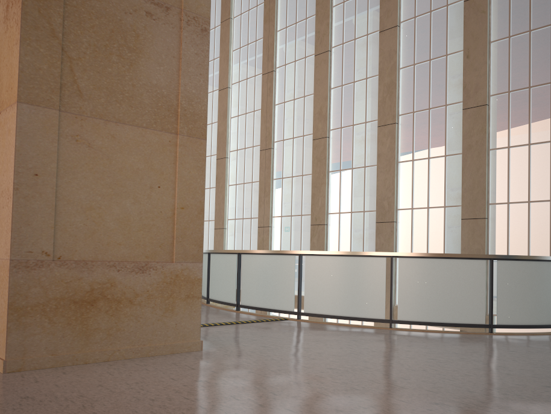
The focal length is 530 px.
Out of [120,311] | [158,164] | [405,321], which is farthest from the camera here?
[405,321]

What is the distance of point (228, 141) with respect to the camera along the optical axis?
26611 millimetres

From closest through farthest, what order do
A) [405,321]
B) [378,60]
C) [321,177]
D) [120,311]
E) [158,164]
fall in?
1. [120,311]
2. [158,164]
3. [405,321]
4. [378,60]
5. [321,177]

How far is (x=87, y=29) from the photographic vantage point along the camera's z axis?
7.79 meters

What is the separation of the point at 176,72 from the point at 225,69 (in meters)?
18.9

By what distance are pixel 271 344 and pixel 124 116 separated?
15.3ft

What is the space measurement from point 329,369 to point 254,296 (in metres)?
7.23

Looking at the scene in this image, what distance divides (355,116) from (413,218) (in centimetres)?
476

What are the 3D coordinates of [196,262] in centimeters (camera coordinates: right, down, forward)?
(-131, 91, 878)

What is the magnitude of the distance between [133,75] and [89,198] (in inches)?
80.3

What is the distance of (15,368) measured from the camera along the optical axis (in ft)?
22.2

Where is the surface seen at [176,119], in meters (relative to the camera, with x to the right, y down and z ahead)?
(-1.61, -1.42, 8.72)

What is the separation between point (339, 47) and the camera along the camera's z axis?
2167 cm

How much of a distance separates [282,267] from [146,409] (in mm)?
8779

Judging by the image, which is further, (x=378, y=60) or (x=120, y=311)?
(x=378, y=60)

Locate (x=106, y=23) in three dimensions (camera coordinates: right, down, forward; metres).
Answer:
(-2.50, -2.70, 8.00)

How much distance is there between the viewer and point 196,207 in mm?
8841

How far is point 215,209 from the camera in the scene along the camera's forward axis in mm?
26753

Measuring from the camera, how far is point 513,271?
39.4 ft

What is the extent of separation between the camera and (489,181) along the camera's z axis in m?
16.5

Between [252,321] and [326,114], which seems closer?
[252,321]

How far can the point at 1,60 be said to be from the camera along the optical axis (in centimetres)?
772

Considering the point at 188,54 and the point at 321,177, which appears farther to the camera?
the point at 321,177
